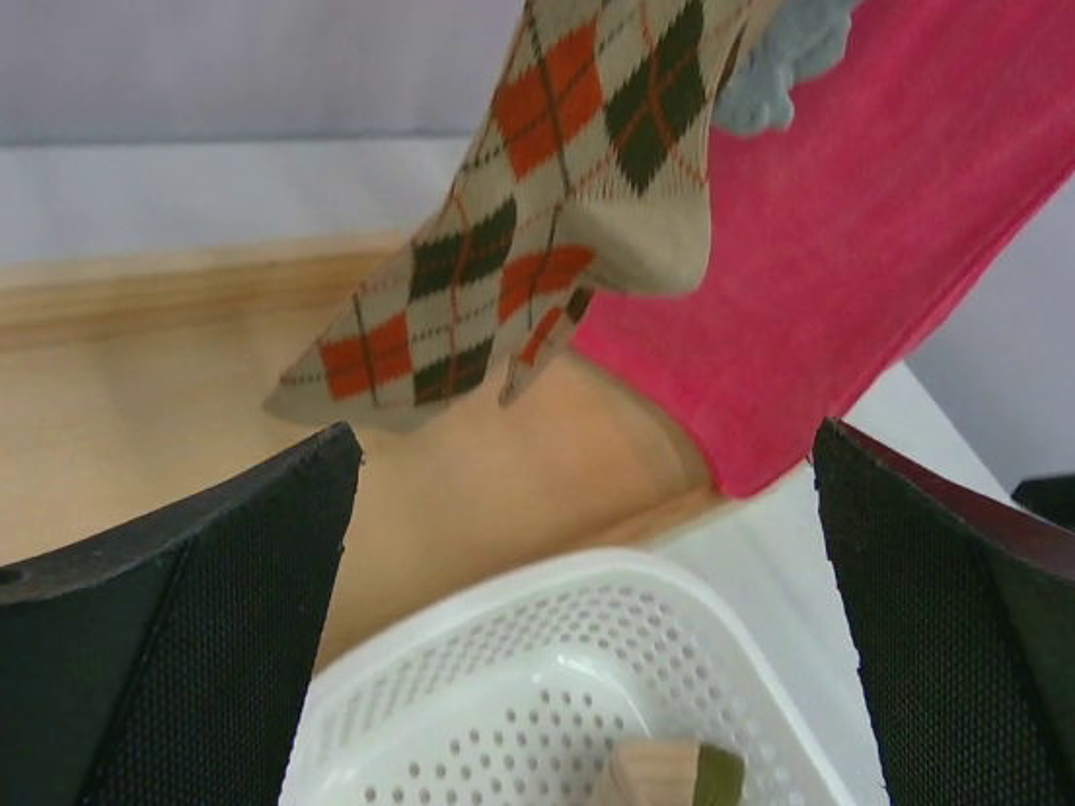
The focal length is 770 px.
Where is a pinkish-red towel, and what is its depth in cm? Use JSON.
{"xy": [1019, 41], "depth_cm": 31.1}
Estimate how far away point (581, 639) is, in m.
0.404
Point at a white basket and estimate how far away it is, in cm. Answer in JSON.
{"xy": [495, 699], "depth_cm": 38.0}
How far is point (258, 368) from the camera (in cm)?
43.1
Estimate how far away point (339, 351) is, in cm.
31.1
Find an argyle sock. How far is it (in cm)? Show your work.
Pixel: (579, 191)
Opposite edges: (494, 93), (709, 223)
Apparent span = sqrt((709 - 494)^2 + (223 - 93)^2) = 251 px
True span ≈ 8.0 cm
Distance = focal length * true span / apparent span = 770 * 8.0 / 251 = 24.5 cm
